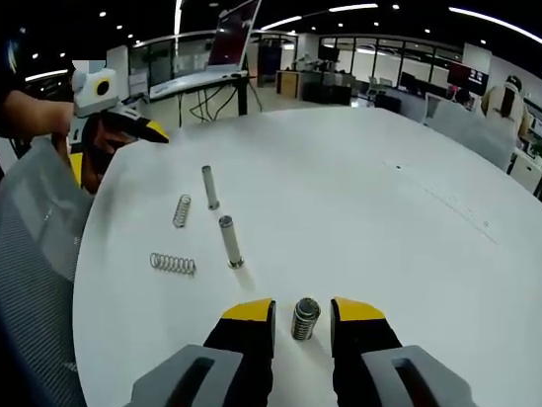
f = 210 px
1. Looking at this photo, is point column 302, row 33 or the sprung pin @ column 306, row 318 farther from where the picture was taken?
point column 302, row 33
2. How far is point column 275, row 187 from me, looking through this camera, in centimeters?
31.4 cm
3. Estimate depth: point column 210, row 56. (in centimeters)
63.6 cm
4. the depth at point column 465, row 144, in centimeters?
61.5 cm
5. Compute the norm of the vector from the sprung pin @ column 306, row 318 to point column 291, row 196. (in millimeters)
201 mm
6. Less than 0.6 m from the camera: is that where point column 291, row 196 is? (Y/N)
Y
